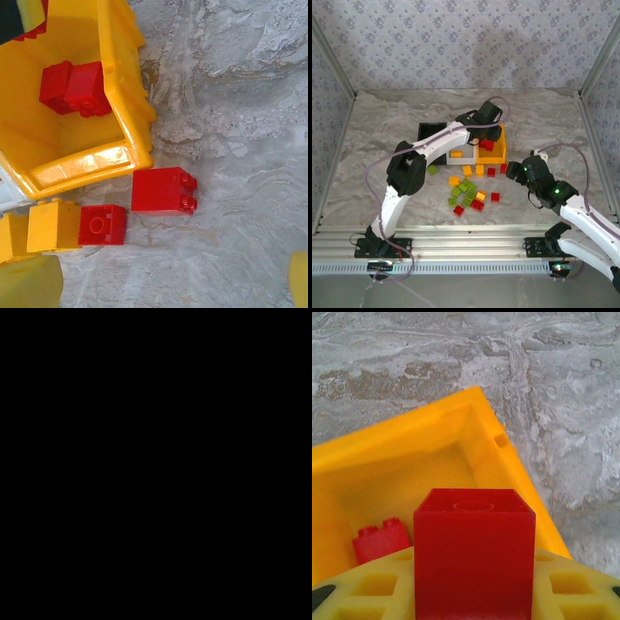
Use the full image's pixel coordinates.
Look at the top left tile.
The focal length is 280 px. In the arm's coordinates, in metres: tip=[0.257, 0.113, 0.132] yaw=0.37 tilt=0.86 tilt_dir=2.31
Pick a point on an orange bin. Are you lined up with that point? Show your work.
Orange bin: pixel (120, 99)
Going straight down, the gripper lands at: (239, 263)
Offset right in the picture ≈ -0.054 m
Offset up in the picture ≈ 0.106 m
Picture right, in the arm's axes = (cos(yaw), sin(yaw)) = (cos(0.37), sin(0.37)) = (0.932, 0.362)
Picture up, in the arm's axes = (-sin(yaw), cos(yaw)) = (-0.362, 0.932)
Move = offset right × picture right + offset up × picture up = -0.054 × (0.932, 0.362) + 0.106 × (-0.362, 0.932) = (-0.089, 0.079) m
Target = tip + move = (0.257, 0.113) + (-0.089, 0.079) = (0.168, 0.192) m
Distance to move = √((-0.089)² + 0.079²) = 0.119 m
Lined up (within 0.02 m)? 0.119 ≥ 0.02, so no
